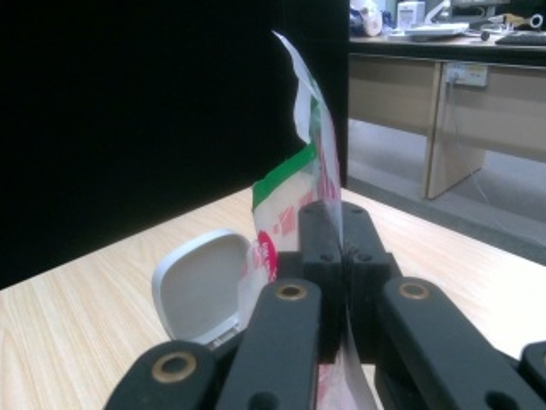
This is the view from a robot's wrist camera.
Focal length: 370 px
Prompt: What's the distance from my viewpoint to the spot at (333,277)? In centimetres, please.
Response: Around 7.8 centimeters.

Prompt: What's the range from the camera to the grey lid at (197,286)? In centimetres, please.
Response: It's about 24.9 centimeters away.

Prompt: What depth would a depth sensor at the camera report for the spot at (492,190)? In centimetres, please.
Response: The camera is 192.7 centimeters from the spot at (492,190).

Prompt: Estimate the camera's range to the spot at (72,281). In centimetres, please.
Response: Around 51.0 centimeters.

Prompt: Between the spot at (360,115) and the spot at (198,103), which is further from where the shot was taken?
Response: Farther: the spot at (360,115)

